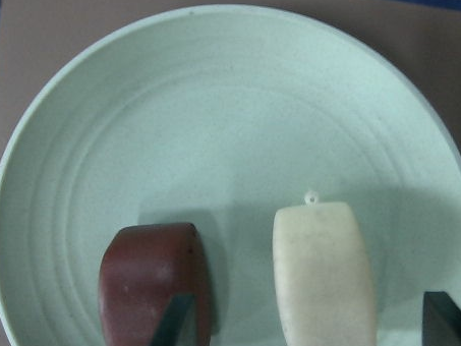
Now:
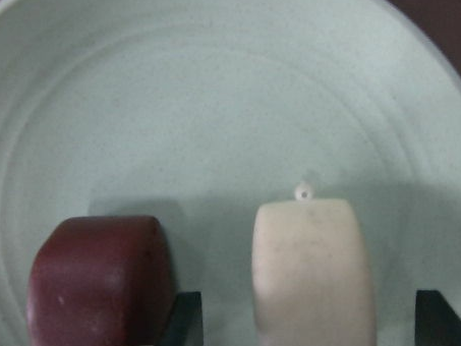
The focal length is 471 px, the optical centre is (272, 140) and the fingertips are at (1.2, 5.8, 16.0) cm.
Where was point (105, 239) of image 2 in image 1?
[154, 242]
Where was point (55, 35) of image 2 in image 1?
[111, 83]
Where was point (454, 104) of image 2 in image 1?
[426, 122]
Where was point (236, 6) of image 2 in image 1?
[251, 54]
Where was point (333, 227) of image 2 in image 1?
[337, 227]
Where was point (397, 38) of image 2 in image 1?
[377, 73]
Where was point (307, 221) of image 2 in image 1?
[315, 218]
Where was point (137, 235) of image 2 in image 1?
[180, 238]
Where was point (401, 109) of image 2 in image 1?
[386, 127]
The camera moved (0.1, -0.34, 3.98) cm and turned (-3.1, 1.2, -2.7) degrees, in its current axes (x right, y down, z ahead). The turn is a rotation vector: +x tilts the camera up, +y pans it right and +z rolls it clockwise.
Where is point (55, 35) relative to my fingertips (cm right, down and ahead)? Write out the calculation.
Match in image 1: (111, 83)
Lens distortion: small
With the camera's turn undone = (111, 83) rotated by (3.1, -1.2, 2.7) degrees = (102, 49)
Disparity in x = 102 - 55 = 47 px
Pixels from centre = 102 - 272 = -170 px
Depth = (focal length * move right - pixels from centre * move ahead) / disparity = (471 * 0.1 - (-170) * 3.98) / 47 = (47.1 - (-676.6)) / 47 = 723.7 / 47 = 15.4 cm
Right of the camera = (x - centre x) * depth / focal length = (55 - 272) * 15.4 / 471 = -7.1 cm
Down from the camera = (y - centre y) * depth / focal length = (35 - 140) * 15.4 / 471 = -3.4 cm
Offset = (right, down, depth) - fingertips = (-7.1, -3.4, 15.4) - (1.2, 5.8, 16.0) = (-8.3, -9.2, -0.6) cm
Between the fingers? no
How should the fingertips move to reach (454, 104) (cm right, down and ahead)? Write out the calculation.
Match in image 1: (426, 122)
Lens distortion: small
With the camera's turn undone = (426, 122) rotated by (3.1, -1.2, 2.7) degrees = (417, 104)
Disparity in x = 417 - 454 = -37 px
Pixels from centre = 417 - 272 = 145 px
Depth = (focal length * move right - pixels from centre * move ahead) / disparity = (471 * 0.1 - 145 * 3.98) / (-37) = (47.1 - 577.1) / (-37) = -530 / (-37) = 14.3 cm
Right of the camera = (x - centre x) * depth / focal length = (454 - 272) * 14.3 / 471 = 5.5 cm
Down from the camera = (y - centre y) * depth / focal length = (104 - 140) * 14.3 / 471 = -1.1 cm
Offset = (right, down, depth) - fingertips = (5.5, -1.1, 14.3) - (1.2, 5.8, 16.0) = (4.3, -6.9, -1.7) cm
Between the fingers? no
